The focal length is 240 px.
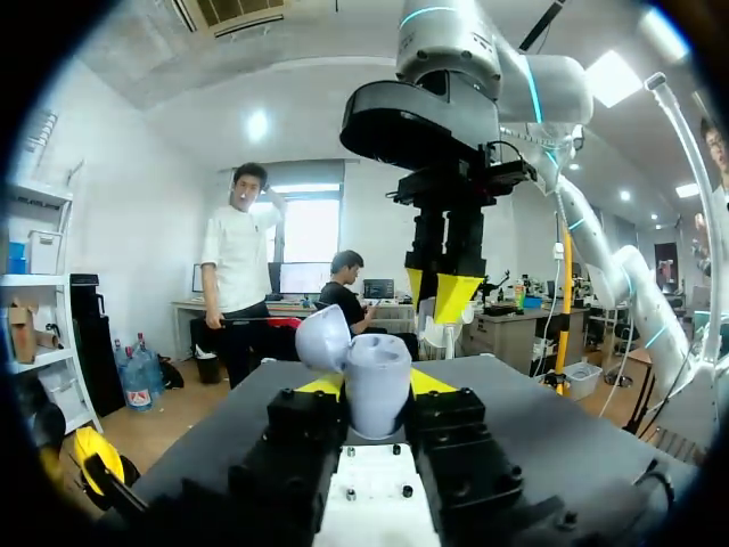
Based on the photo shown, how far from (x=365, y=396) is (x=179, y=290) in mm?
3023

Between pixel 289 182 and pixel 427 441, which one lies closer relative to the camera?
pixel 427 441

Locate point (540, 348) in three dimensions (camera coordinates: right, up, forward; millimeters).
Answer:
(1189, -499, 1377)

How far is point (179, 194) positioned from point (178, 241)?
0.566 meters

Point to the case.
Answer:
(374,374)

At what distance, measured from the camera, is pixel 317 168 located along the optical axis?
111.33 inches

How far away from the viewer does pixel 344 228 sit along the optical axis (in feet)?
9.423

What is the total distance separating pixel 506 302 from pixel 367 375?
7.511 ft

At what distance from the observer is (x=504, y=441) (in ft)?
0.830

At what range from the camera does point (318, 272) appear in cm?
248.8

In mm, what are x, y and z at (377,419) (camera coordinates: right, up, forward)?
(1, -57, 85)

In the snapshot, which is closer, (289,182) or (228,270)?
(228,270)

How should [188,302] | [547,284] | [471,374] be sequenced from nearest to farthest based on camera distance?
[471,374] → [188,302] → [547,284]

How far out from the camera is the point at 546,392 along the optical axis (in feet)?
1.206

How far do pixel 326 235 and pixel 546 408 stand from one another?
113.77 inches

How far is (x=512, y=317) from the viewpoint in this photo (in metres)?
1.366

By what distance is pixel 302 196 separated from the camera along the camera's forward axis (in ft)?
9.581

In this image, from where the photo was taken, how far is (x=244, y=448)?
237 mm
